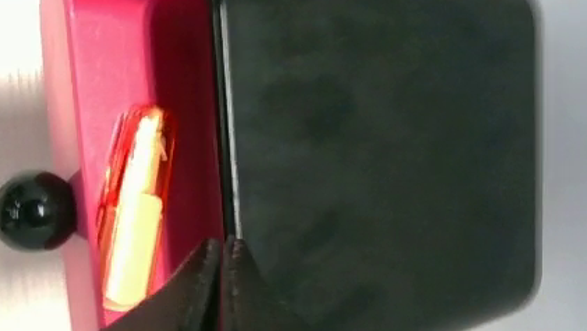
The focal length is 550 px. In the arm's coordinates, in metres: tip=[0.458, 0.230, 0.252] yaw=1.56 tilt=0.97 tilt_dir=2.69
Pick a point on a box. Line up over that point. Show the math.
Box: at (371, 127)
Going straight down, the gripper lands at: (124, 224)
Error right in the image ≈ 0.095 m
Error up in the image ≈ 0.041 m
Image right, in the arm's axes = (cos(yaw), sin(yaw)) = (cos(1.56), sin(1.56)) = (0.011, 1.000)
Image up, in the arm's axes = (-sin(yaw), cos(yaw)) = (-1.000, 0.011)
Move = error right × image right + error up × image up = 0.095 × (0.011, 1.000) + 0.041 × (-1.000, 0.011) = (-0.040, 0.095) m
New position = tip + move = (0.458, 0.230) + (-0.040, 0.095) = (0.418, 0.325) m
Length of the move = √((-0.040)² + 0.095²) = 0.103 m
Already lined up (within 0.02 m)? 0.103 ≥ 0.02, so no
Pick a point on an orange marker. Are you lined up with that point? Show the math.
Orange marker: at (134, 204)
Going straight down, the gripper lands at: (124, 224)
Error right in the image ≈ 0.005 m
Error up in the image ≈ 0.008 m
Image right, in the arm's axes = (cos(yaw), sin(yaw)) = (cos(1.56), sin(1.56)) = (0.011, 1.000)
Image up, in the arm's axes = (-sin(yaw), cos(yaw)) = (-1.000, 0.011)
Move = error right × image right + error up × image up = 0.005 × (0.011, 1.000) + 0.008 × (-1.000, 0.011) = (-0.008, 0.005) m
New position = tip + move = (0.458, 0.230) + (-0.008, 0.005) = (0.450, 0.235) m
Length of the move = √((-0.008)² + 0.005²) = 0.009 m
Lined up (within 0.02 m)? 0.009 < 0.02, so yes
